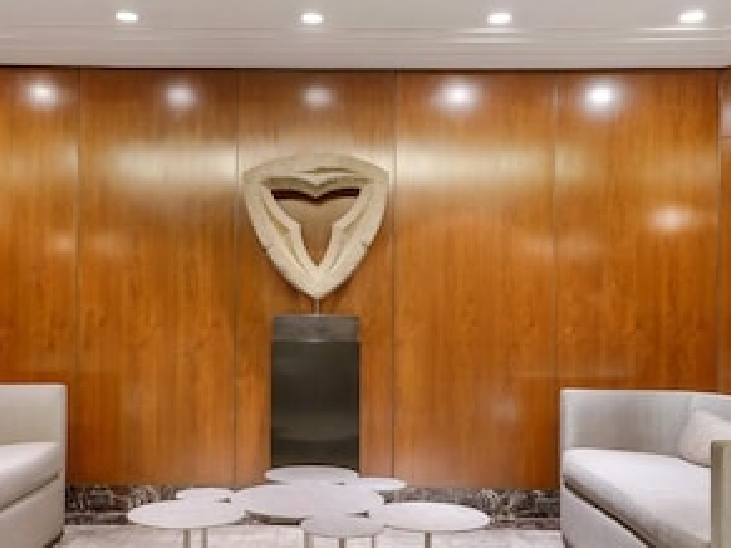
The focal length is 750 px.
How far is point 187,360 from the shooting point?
191 inches

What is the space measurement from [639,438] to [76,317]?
11.7 feet

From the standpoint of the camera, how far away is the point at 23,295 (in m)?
4.75

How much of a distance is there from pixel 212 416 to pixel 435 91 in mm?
2568

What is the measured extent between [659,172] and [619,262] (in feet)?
2.10

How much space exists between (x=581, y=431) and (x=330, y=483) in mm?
1617

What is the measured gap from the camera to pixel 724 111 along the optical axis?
5.01 meters

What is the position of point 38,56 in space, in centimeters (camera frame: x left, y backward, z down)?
(206, -461, -136)

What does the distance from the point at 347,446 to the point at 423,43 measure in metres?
2.48

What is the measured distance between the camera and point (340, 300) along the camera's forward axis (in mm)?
4915

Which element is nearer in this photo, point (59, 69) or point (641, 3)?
point (641, 3)

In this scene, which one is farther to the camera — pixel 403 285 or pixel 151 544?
pixel 403 285

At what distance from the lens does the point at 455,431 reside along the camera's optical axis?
4929 millimetres

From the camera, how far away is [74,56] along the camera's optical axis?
4.61 metres

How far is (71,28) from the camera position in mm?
4177

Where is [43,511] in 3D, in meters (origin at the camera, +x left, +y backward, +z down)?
(1.74, -3.92, 1.28)

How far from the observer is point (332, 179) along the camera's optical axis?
15.9ft

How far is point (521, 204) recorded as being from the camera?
499 cm

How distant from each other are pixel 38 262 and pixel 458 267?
2.73 m

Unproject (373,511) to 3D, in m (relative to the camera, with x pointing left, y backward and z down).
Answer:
(-0.02, -3.24, 1.02)
